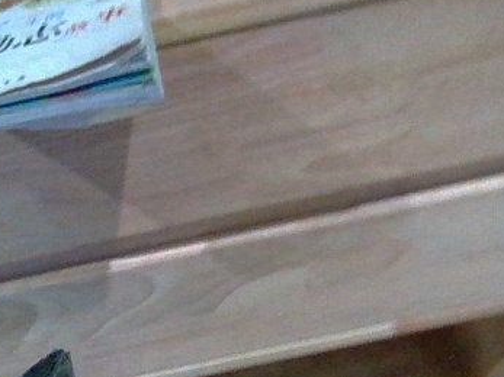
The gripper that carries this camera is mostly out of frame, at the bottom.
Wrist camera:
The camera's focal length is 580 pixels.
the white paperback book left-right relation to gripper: left
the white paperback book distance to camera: 30.5 cm
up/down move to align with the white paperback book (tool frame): up: 0.9 cm
